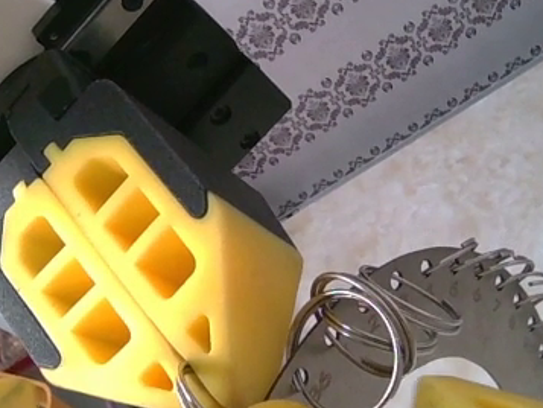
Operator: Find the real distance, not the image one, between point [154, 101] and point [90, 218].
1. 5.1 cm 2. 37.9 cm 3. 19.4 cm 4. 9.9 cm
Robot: 1
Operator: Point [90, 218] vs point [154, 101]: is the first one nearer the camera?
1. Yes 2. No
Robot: 1
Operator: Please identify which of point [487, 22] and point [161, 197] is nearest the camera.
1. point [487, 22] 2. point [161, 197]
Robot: 2
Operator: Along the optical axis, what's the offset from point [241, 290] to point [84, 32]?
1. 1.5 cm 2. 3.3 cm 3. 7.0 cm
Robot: 2
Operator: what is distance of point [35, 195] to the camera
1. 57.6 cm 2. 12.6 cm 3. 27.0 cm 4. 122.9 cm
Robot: 2
